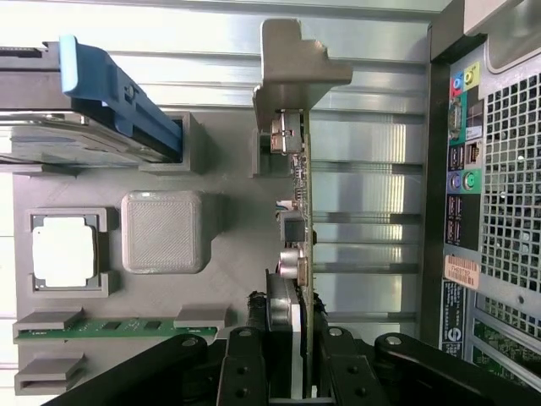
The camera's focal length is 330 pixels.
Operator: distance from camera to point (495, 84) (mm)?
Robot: It's 196 mm away.
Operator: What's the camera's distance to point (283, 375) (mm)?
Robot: Approximately 116 mm.
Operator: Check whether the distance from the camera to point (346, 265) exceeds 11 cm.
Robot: yep
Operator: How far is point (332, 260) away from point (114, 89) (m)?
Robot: I get 0.200 m.
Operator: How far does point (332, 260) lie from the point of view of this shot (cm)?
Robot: Maybe 26.2 cm.
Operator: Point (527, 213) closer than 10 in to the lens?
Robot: yep
